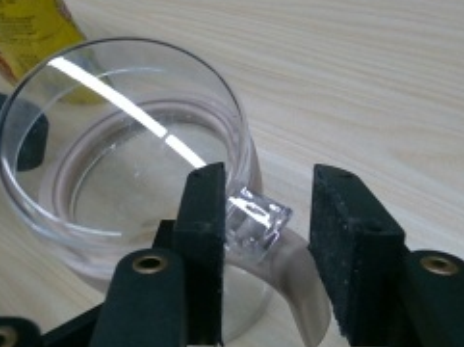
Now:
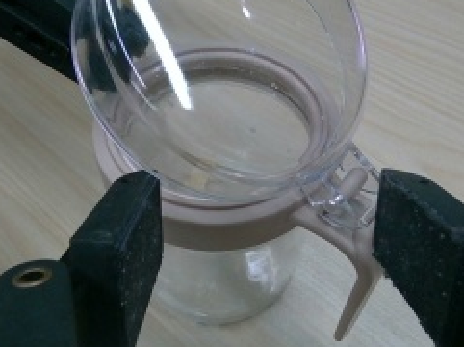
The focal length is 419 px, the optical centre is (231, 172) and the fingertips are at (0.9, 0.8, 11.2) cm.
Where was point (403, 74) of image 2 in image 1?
[367, 61]
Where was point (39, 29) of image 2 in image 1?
out of view
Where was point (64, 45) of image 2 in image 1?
out of view
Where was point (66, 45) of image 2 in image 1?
out of view
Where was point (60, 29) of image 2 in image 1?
out of view
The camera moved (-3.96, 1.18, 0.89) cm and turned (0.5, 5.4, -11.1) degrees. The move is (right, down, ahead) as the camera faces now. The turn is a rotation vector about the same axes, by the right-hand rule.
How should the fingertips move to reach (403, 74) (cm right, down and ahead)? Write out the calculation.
In image 1: (367, 61)
Lens distortion: small
With the camera's turn undone = (367, 61) rotated by (-0.5, -5.4, 11.1) degrees = (342, 92)
Parallax in x = 342 - 403 = -61 px
Pixels from centre = 342 - 231 = 111 px
Depth = (focal length * move right - pixels from centre * move ahead) / parallax = (419 * (-3.96) - 111 * 0.89) / (-61) = (-1659.24 - 98.79) / (-61) = -1758.03 / (-61) = 28.8 cm
Right of the camera = (x - centre x) * depth / focal length = (403 - 231) * 28.8 / 419 = 11.8 cm
Down from the camera = (y - centre y) * depth / focal length = (74 - 172) * 28.8 / 419 = -6.7 cm
Offset = (right, down, depth) - fingertips = (11.8, -6.7, 28.8) - (0.9, 0.8, 11.2) = (10.9, -7.5, 17.6) cm
Would the fingertips close on that exact spot? no
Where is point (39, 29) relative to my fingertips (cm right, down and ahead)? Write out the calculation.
In image 1: out of view, so can't triangulate
Estimated depth ≈ 11.8 cm
Right of the camera = (x - centre x) * depth / focal length = (39 - 231) * 11.8 / 419 = -5.4 cm
Down from the camera = (y - centre y) * depth / focal length = (29 - 172) * 11.8 / 419 = -4.0 cm
Offset = (right, down, depth) - fingertips = (-5.4, -4.0, 11.8) - (0.9, 0.8, 11.2) = (-6.3, -4.8, 0.6) cm
Would the fingertips close on that exact spot? no
